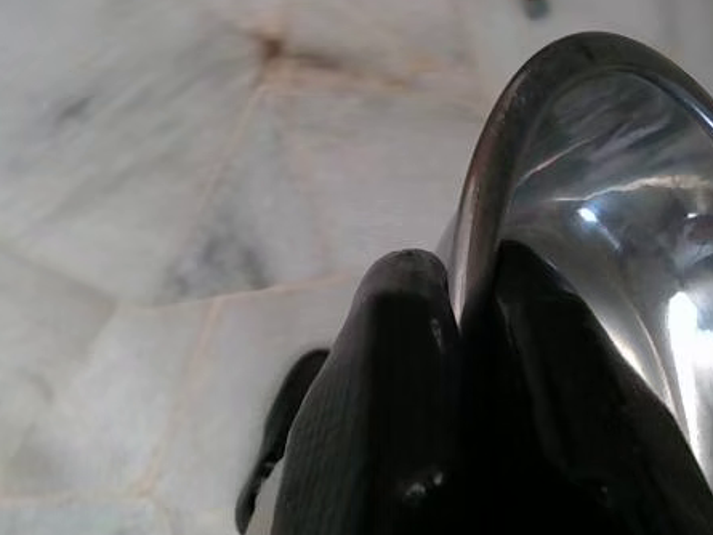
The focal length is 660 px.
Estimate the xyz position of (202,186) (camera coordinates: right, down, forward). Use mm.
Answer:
(-161, -86, 688)

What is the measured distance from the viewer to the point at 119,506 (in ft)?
2.152

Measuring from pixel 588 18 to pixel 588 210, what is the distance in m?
0.721

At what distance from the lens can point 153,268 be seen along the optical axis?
2.223 ft

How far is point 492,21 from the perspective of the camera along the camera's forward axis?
30.29 inches

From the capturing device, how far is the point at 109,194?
0.679 metres

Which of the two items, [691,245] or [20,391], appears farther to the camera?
[20,391]

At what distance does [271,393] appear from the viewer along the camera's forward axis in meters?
0.679

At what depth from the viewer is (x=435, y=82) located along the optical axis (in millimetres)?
737

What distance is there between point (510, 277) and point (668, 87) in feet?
0.332

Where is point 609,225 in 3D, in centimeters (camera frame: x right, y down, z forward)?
(7.3, -1.2, 18.1)

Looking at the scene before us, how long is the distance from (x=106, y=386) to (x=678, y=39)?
0.795 m

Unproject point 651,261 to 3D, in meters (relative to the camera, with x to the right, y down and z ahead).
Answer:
(0.090, -0.002, 0.190)

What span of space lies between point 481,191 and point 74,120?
68.9 centimetres

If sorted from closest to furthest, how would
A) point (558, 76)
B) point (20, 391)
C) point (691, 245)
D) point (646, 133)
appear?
1. point (558, 76)
2. point (646, 133)
3. point (691, 245)
4. point (20, 391)

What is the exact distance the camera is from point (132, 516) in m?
0.656

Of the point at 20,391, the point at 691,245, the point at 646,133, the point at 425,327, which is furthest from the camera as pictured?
the point at 20,391

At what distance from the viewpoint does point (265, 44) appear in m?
0.715

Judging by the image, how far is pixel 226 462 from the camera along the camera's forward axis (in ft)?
2.197

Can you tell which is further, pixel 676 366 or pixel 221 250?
pixel 221 250

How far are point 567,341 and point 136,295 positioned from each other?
2.146 ft

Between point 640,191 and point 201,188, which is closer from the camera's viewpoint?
point 640,191

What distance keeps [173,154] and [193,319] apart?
174 millimetres
